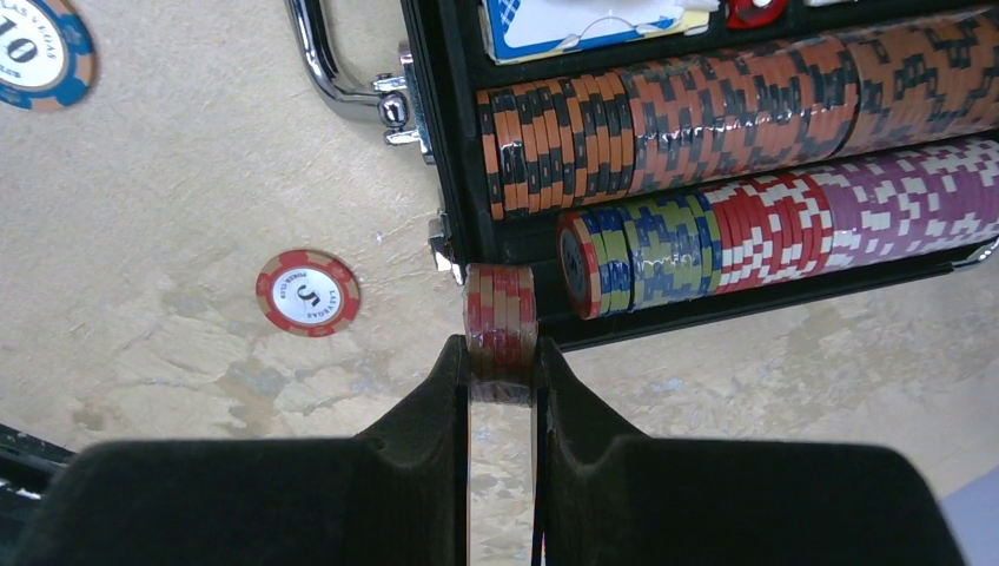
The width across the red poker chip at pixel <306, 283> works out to 40 mm.
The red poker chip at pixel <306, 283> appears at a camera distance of 203 mm.
